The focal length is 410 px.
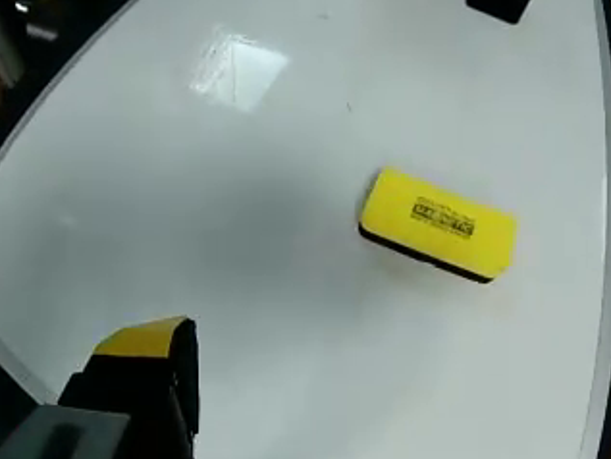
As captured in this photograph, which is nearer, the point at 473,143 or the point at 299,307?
the point at 299,307

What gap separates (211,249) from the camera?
297 mm

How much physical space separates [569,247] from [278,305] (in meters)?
0.236

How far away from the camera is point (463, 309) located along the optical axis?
0.897 feet

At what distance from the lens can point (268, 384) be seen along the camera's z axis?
260 mm

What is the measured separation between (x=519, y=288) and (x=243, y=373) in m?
0.209

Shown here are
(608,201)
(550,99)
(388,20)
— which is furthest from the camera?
(388,20)

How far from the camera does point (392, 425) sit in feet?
0.806

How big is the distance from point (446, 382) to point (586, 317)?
12.8 cm

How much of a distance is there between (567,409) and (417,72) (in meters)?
0.331

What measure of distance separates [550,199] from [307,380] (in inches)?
9.76

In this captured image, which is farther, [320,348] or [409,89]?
[409,89]

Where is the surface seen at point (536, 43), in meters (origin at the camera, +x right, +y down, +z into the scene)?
(0.264, -0.216, 0.382)

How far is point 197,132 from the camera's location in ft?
1.106

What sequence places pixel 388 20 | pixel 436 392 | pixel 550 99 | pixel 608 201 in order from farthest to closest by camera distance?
pixel 388 20 → pixel 550 99 → pixel 608 201 → pixel 436 392

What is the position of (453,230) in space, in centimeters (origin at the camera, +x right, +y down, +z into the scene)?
(10.3, 0.2, 27.2)

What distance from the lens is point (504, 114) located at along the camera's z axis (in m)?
0.339

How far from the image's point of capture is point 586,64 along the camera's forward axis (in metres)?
0.369

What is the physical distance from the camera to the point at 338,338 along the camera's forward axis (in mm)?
271

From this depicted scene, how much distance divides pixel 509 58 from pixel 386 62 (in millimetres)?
143

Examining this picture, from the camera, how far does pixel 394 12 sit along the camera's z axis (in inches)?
15.63

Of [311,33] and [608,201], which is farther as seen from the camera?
[311,33]

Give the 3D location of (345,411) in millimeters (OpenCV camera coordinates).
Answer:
(19, 121, 251)
